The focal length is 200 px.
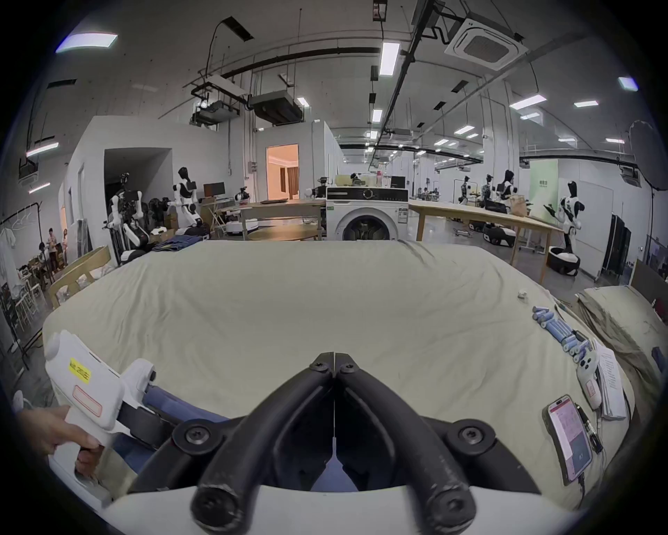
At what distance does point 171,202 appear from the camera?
2837 millimetres

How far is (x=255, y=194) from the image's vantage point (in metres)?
6.077

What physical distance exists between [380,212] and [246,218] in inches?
46.01

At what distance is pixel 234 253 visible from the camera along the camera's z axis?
84.4 cm

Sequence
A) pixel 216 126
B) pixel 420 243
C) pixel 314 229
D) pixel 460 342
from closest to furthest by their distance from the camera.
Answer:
pixel 460 342
pixel 420 243
pixel 314 229
pixel 216 126

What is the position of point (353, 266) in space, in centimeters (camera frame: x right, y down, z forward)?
(6.7, -0.4, 67.0)

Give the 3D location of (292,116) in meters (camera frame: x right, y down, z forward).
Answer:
(-1.256, -4.527, 4.753)

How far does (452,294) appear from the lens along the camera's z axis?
47.0 centimetres

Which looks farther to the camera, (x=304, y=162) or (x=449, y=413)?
(x=304, y=162)

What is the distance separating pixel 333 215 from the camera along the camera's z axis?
1.386 meters

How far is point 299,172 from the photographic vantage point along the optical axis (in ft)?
19.202

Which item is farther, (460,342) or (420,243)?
(420,243)

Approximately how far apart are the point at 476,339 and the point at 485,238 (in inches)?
169.93

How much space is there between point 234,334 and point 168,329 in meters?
0.178

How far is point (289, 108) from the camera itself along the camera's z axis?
423.9 cm

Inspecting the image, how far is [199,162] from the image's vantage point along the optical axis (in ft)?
13.713

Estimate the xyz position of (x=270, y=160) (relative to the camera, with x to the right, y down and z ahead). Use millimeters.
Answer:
(-2245, -3787, 6098)

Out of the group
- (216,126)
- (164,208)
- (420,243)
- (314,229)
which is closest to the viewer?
(420,243)

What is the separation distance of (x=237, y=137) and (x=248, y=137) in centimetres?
38.8

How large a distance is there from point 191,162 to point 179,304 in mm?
5705

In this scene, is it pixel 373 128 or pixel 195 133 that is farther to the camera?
pixel 373 128

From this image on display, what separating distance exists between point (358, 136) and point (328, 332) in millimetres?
9368

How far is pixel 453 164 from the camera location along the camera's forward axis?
6.556 metres
